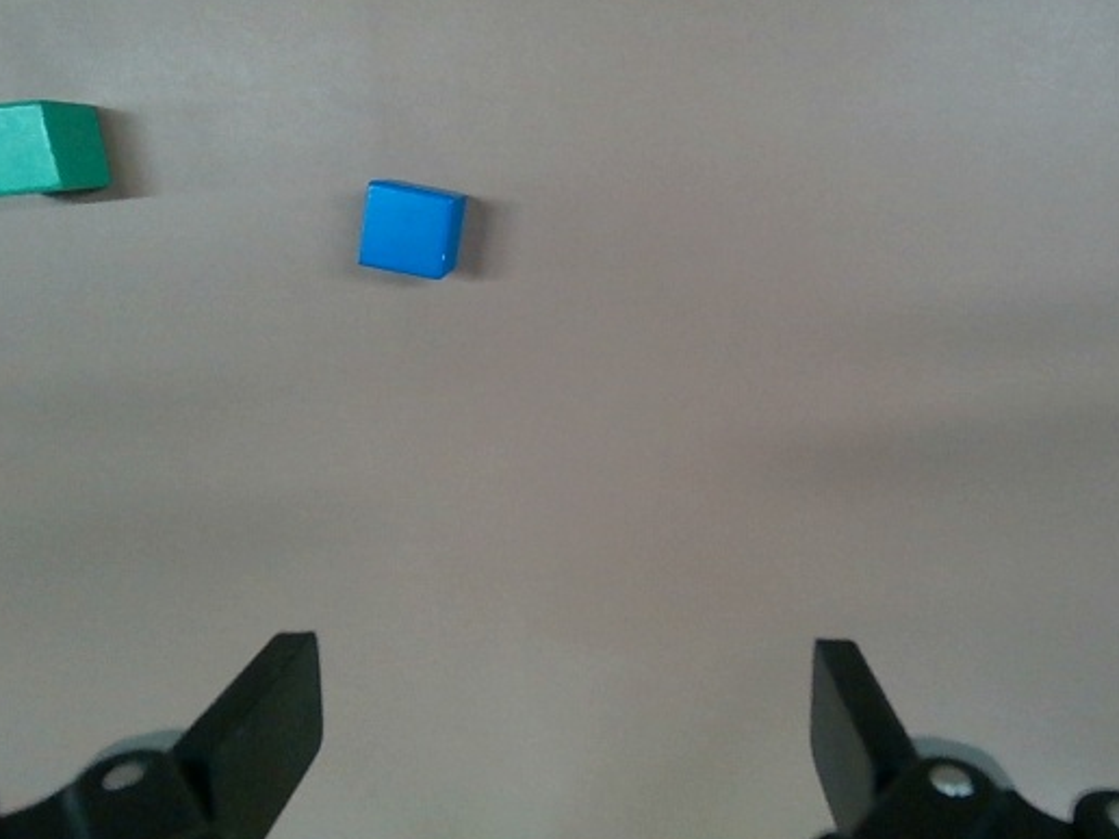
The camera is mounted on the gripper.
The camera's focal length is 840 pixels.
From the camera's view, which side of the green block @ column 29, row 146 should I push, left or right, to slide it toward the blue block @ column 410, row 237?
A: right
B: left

B

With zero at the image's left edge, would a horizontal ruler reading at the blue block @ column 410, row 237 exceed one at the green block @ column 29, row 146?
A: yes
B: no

A

